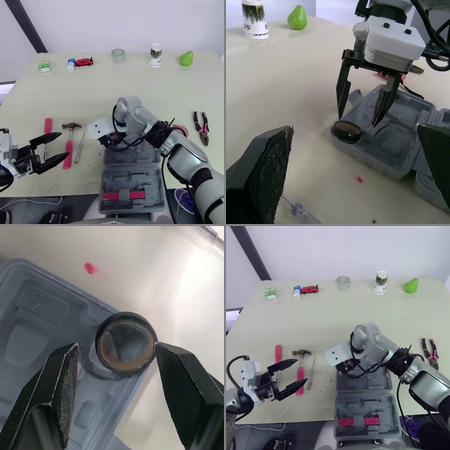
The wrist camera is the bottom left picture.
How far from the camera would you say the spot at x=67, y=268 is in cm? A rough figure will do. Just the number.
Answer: 12
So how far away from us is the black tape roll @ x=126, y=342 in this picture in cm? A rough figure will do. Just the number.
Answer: 11
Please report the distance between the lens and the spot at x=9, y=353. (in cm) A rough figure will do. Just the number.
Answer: 12
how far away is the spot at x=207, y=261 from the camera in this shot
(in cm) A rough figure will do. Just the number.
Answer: 13
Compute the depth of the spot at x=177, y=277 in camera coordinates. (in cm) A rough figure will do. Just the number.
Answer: 13
